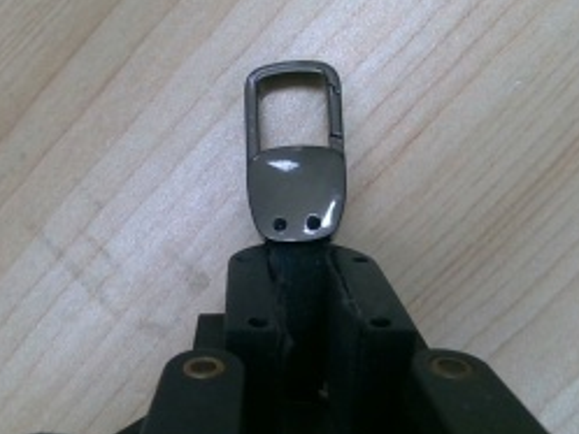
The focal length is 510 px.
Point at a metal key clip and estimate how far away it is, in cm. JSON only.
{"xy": [296, 172], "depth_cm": 9.1}
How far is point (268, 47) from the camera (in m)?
0.119
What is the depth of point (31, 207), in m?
0.126
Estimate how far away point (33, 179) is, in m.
0.125
